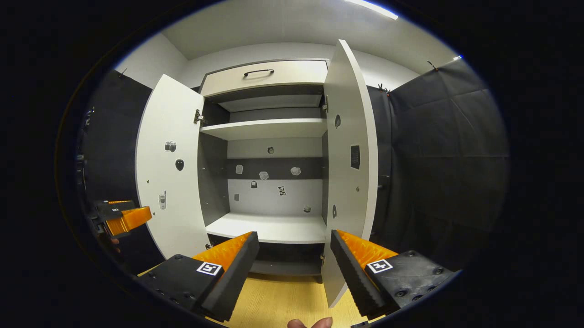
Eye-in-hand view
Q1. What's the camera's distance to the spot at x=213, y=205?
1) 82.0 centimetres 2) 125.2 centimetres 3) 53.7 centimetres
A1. 3

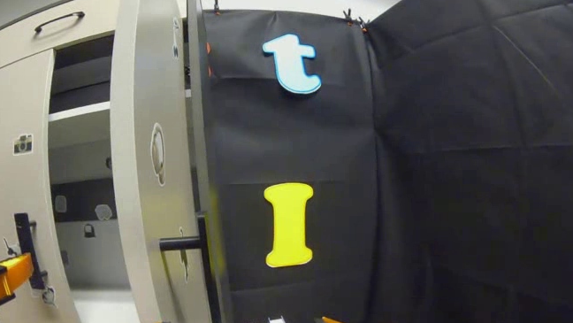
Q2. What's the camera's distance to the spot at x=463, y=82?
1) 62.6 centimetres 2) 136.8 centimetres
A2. 1

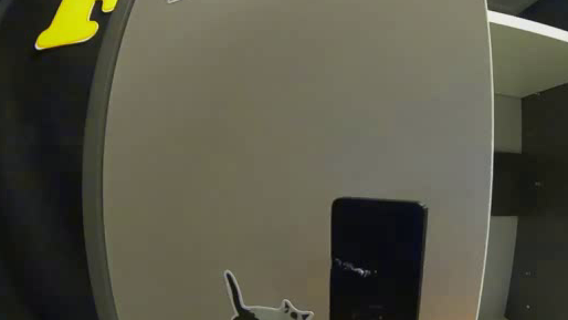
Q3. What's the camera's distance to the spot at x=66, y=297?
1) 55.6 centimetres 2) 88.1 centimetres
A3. 1

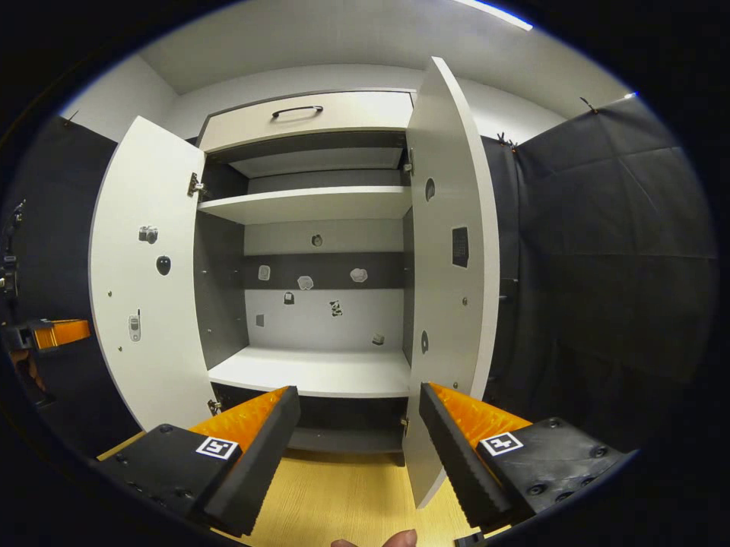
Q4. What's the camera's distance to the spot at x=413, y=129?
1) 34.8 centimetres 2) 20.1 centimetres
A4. 1

